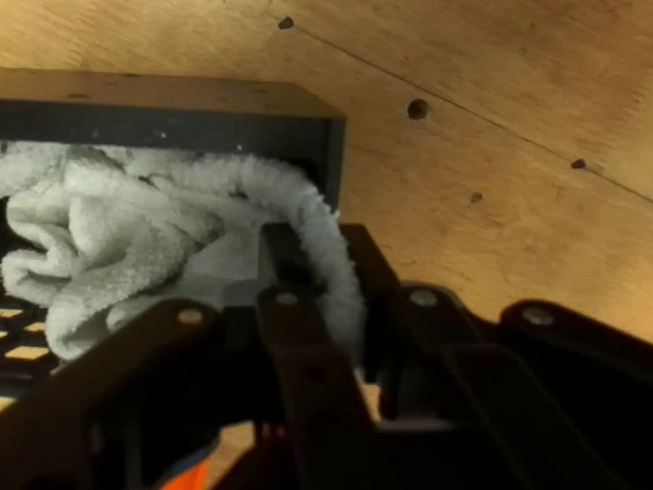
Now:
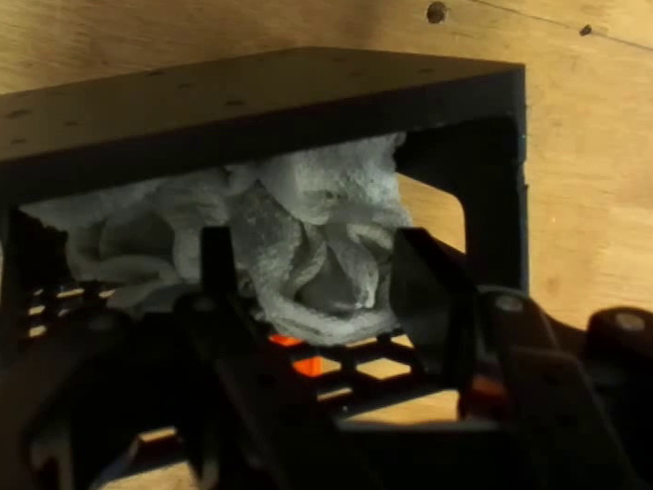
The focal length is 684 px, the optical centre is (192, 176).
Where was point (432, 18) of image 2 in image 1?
[413, 113]
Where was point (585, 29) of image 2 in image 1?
[578, 162]
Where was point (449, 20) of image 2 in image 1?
[430, 119]
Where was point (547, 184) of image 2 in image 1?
hidden
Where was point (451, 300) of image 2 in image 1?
on the gripper
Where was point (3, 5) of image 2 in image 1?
[15, 13]
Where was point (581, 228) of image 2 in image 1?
hidden
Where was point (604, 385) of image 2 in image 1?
on the gripper
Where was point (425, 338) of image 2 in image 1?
on the gripper
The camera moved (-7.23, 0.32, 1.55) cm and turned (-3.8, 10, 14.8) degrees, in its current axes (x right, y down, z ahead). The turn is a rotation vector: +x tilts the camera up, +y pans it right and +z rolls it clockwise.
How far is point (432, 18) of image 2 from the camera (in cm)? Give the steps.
Match in image 1: (413, 113)
Lens distortion: small
With the camera's turn undone = (413, 113) rotated by (3.8, -10, -14.8) degrees = (262, 32)
Shift in x = 262 - 432 = -170 px
Pixels from centre = 262 - 192 = 70 px
Depth = (focal length × move right - pixels from centre × move ahead) / shift = (684 × (-7.23) - 70 × 1.55) / (-170) = (-4945.32 - 108.5) / (-170) = -5053.82 / (-170) = 29.7 cm
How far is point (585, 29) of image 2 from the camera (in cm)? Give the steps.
Match in image 1: (578, 162)
Lens distortion: small
With the camera's turn undone = (578, 162) rotated by (3.8, -10, -14.8) degrees = (416, 43)
Shift in x = 416 - 585 = -169 px
Pixels from centre = 416 - 192 = 224 px
Depth = (focal length × move right - pixels from centre × move ahead) / shift = (684 × (-7.23) - 224 × 1.55) / (-169) = (-4945.32 - 347.2) / (-169) = -5292.52 / (-169) = 31.3 cm
